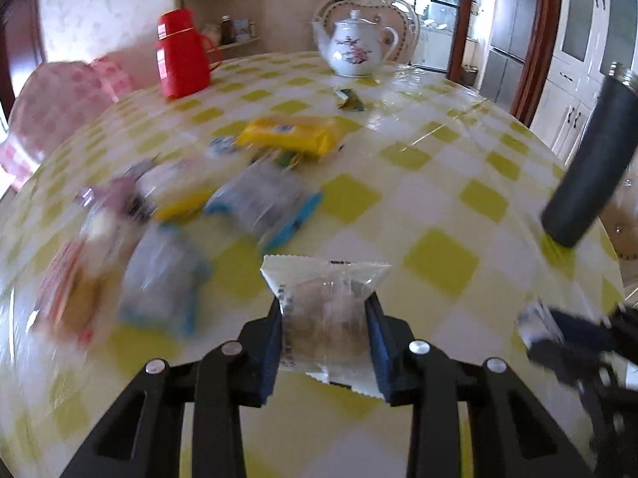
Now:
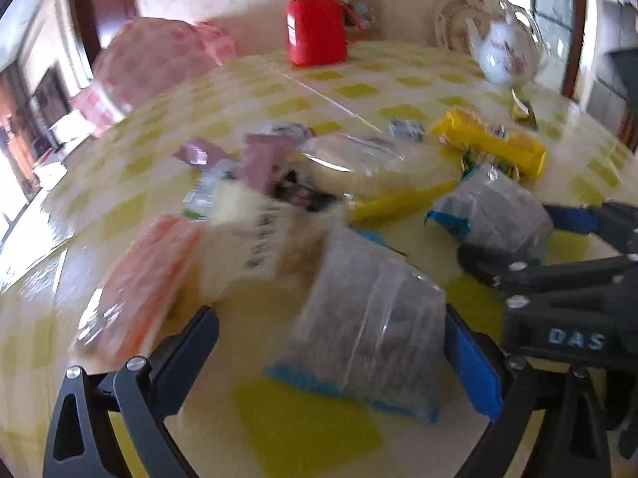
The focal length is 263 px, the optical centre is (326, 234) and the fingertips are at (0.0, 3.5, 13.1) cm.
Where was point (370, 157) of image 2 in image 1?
[168, 177]
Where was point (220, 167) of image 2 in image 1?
[98, 204]
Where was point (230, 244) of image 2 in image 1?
[97, 248]
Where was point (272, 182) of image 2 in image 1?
[129, 205]
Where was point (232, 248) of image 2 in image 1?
[98, 250]
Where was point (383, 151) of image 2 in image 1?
[178, 170]
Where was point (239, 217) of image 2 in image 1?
[101, 233]
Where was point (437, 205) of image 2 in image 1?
[210, 200]
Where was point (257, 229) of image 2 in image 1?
[110, 237]
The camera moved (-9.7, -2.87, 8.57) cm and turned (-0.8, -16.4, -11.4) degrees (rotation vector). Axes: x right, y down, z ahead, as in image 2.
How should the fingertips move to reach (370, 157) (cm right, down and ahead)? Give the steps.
Same point in image 1: (168, 177)
Lens distortion: too large to triangulate
Estimated depth ~ 15.8 cm
Right of the camera ~ 2.7 cm
Down from the camera ~ -4.8 cm
Offset = (right, down, depth) - fingertips = (2.7, -4.8, 15.8) - (0.0, 3.5, 13.1) = (2.7, -8.3, 2.7) cm
Would closing now pinch that exact spot? no
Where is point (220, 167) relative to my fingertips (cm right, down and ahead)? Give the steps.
Same point in image 1: (98, 204)
Lens distortion: too large to triangulate
Estimated depth ~ 18.6 cm
Right of the camera ~ -8.2 cm
Down from the camera ~ -5.1 cm
Offset = (right, down, depth) - fingertips = (-8.2, -5.1, 18.6) - (0.0, 3.5, 13.1) = (-8.2, -8.6, 5.5) cm
Would closing now pinch that exact spot? no
